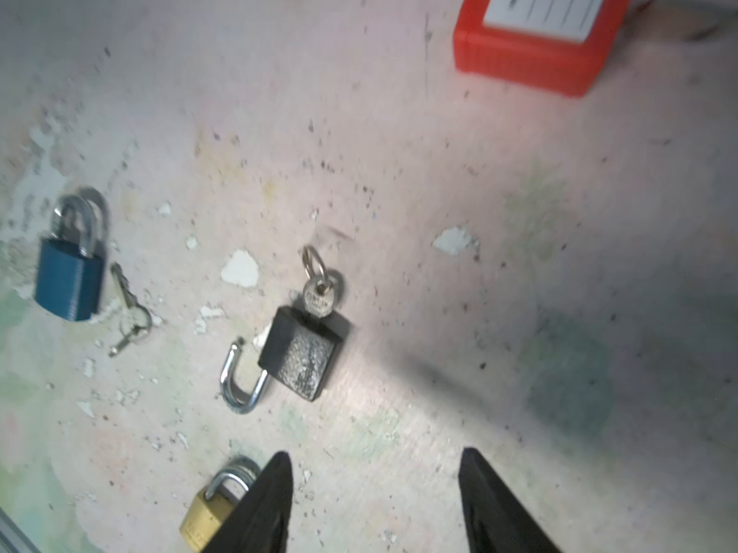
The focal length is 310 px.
Query: Viewing this image upside down (turned, not mirrored), which side of the blue padlock at (71,270) is the brass padlock at (210,509) on, right or left?
[A] left
[B] right
Result: [A]
Query: Which direction, as seen by the camera, would carry the blue padlock at (71,270) away from the brass padlock at (210,509) rather than toward it: right or left?
[A] left
[B] right
Result: [A]
